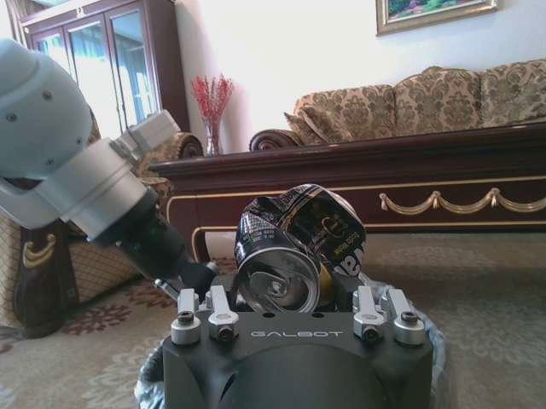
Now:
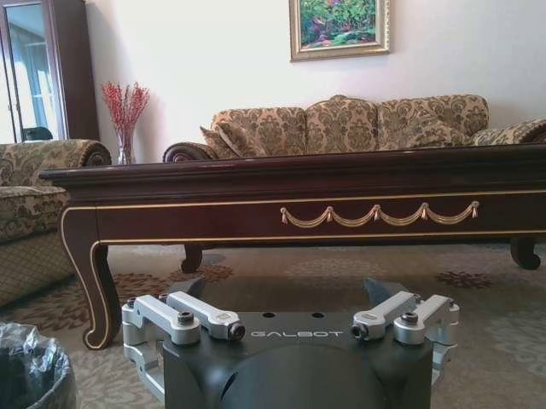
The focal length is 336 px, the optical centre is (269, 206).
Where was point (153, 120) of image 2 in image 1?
[238, 110]
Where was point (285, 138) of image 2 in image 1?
[372, 119]
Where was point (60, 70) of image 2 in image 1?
[156, 69]
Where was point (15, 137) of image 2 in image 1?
[122, 134]
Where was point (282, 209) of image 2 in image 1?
[381, 195]
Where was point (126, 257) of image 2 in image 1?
[218, 242]
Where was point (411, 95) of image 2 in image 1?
[526, 58]
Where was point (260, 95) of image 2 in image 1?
[344, 75]
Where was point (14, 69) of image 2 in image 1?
[119, 73]
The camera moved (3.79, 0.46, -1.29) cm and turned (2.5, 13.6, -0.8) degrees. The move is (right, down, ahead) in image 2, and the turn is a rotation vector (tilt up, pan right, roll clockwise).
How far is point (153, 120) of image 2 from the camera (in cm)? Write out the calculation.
In image 1: (238, 110)
Lens distortion: small
Without the rotation = (238, 110) rotated by (-2.5, -13.6, 0.8) degrees = (156, 120)
Parallax in x = 156 − 153 = 3 px, too small to triangulate
Depth ≈ 295.8 cm
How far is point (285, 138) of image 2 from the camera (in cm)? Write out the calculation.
In image 1: (372, 119)
Lens distortion: small
Without the rotation = (372, 119) rotated by (-2.5, -13.6, 0.8) degrees = (290, 139)
Parallax in x = 290 − 285 = 5 px, too small to triangulate
Depth ≈ 249.3 cm
